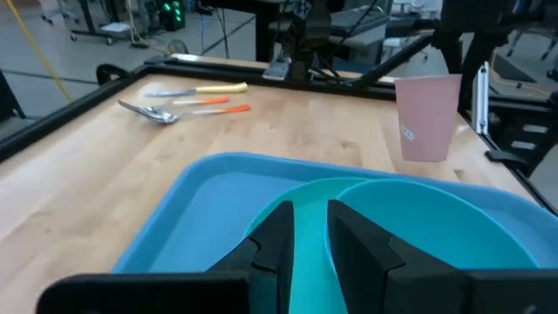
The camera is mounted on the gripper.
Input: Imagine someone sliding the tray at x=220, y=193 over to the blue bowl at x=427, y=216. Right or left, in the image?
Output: right
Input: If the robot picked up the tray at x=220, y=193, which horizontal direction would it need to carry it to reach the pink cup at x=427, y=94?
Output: right
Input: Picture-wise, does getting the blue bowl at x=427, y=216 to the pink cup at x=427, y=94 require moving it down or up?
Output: up
